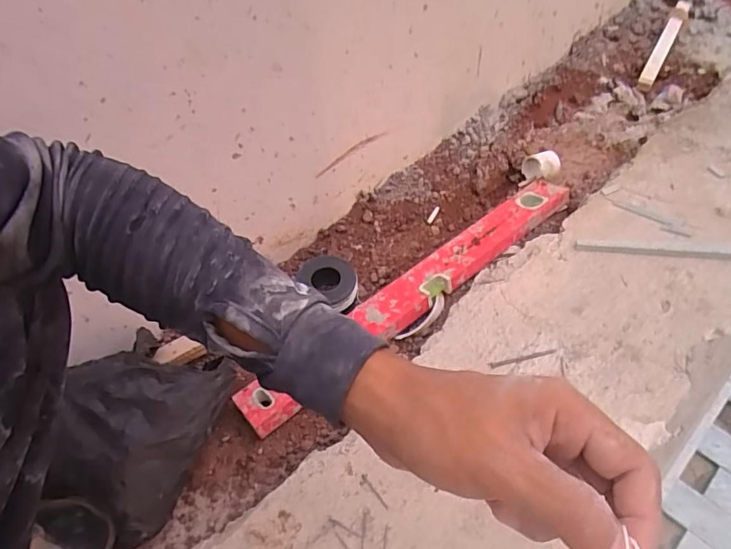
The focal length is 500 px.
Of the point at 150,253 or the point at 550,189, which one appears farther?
the point at 550,189

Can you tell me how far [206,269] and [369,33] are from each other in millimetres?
476

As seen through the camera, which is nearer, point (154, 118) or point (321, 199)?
point (154, 118)

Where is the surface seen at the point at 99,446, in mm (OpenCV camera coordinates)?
(-257, 166, 481)

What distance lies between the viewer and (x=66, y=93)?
439 mm

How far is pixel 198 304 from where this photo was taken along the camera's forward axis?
26.4cm

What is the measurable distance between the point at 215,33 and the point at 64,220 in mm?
305

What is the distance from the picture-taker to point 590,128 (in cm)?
92.5

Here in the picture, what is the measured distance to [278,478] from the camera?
54.8 cm

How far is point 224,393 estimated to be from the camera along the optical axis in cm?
56.3

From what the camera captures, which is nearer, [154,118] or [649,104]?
[154,118]

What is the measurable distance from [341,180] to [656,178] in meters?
0.482

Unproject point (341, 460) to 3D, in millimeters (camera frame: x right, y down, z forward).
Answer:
(-25, 196, 523)

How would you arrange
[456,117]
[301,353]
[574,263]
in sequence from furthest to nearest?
[456,117] → [574,263] → [301,353]

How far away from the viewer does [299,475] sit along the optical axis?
520mm

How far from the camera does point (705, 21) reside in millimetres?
1104

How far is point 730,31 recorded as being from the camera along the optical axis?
108.7 centimetres

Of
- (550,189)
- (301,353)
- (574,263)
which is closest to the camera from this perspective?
(301,353)

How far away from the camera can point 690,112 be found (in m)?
0.879

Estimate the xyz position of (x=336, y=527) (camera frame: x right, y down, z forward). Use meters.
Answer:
(-0.028, 0.245, 0.483)

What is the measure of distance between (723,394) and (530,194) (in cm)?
38.0

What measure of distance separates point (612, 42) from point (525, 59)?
0.280 metres

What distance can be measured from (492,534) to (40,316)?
1.358 ft
